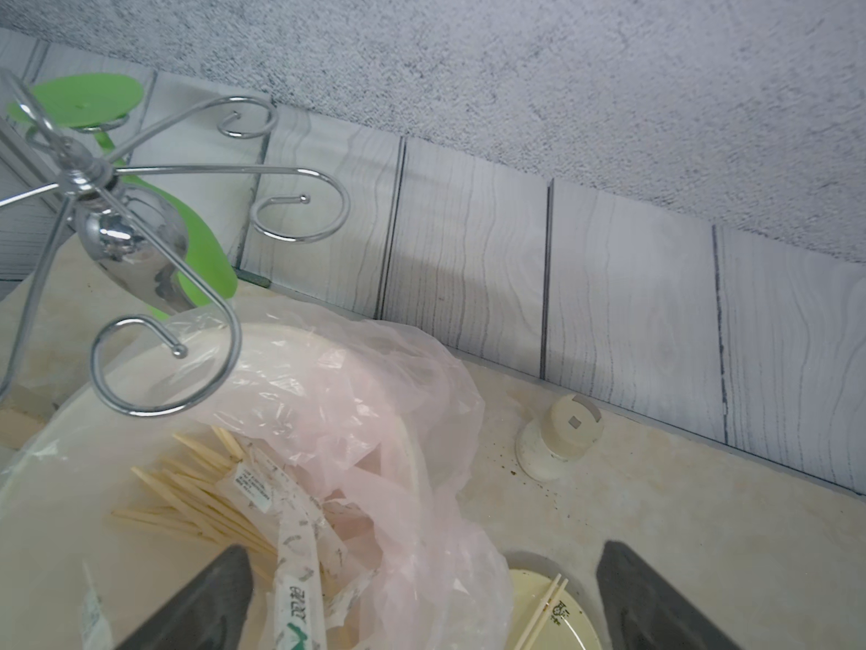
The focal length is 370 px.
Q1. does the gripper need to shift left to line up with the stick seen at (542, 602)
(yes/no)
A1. no

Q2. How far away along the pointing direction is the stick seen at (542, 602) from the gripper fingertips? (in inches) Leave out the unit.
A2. 6.0

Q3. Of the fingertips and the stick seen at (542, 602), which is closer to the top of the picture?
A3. the fingertips

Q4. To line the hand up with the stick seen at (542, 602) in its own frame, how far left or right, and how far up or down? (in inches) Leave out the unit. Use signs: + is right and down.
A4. [4.3, 11.0]

